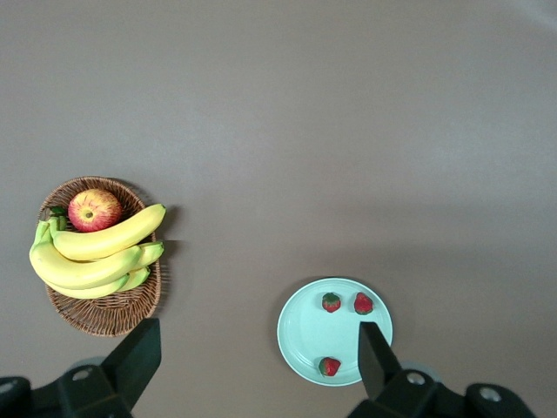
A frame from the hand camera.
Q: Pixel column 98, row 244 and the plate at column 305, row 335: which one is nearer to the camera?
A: pixel column 98, row 244
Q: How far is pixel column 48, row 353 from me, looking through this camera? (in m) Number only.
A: 0.631
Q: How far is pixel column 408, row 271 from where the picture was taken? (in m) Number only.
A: 0.591
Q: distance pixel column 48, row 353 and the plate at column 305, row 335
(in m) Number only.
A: 0.485
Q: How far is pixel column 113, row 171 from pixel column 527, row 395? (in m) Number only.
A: 0.842
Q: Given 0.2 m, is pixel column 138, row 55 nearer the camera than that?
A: No
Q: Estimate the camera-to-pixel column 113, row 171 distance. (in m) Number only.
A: 0.584
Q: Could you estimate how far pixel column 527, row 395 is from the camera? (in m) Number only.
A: 0.608
